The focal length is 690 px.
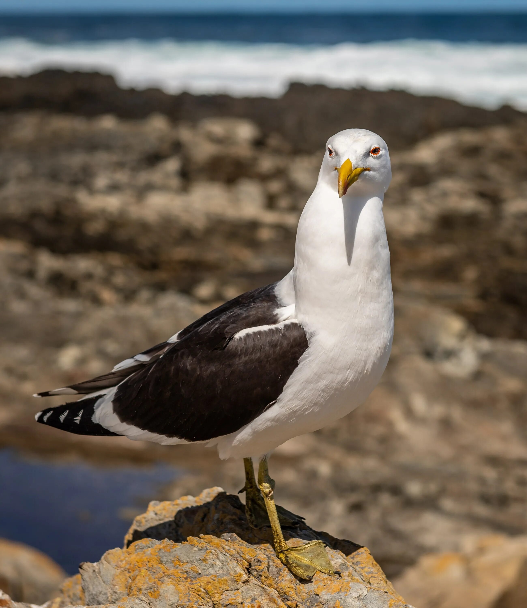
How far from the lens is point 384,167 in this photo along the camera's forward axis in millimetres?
3572

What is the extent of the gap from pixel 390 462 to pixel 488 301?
604cm

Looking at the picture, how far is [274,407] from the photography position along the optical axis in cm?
361

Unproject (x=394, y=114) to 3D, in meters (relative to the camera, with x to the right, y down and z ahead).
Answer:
(4.14, -5.98, 21.80)

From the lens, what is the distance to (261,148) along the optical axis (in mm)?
19969

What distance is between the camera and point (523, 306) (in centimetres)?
1374

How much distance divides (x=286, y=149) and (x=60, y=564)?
15.1 meters

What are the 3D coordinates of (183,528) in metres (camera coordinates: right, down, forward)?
(-0.51, 1.44, 4.42)

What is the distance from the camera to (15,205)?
1662cm

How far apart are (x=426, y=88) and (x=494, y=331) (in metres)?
26.5

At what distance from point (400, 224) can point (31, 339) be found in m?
8.84

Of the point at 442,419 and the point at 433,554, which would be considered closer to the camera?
the point at 433,554

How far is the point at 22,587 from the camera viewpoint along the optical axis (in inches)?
237

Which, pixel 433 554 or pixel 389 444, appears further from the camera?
pixel 389 444

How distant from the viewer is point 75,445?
9.15 meters

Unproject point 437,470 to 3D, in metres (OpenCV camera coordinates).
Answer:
(2.21, 2.13, 8.79)

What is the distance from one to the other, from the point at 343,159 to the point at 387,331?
3.11 ft

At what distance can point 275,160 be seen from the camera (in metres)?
19.0

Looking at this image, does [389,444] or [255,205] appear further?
[255,205]

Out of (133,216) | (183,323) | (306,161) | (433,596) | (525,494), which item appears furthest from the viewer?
(306,161)

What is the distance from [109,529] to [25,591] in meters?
1.55

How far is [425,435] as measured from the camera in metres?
9.45

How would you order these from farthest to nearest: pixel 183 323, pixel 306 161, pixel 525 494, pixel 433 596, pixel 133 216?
pixel 306 161
pixel 133 216
pixel 183 323
pixel 525 494
pixel 433 596
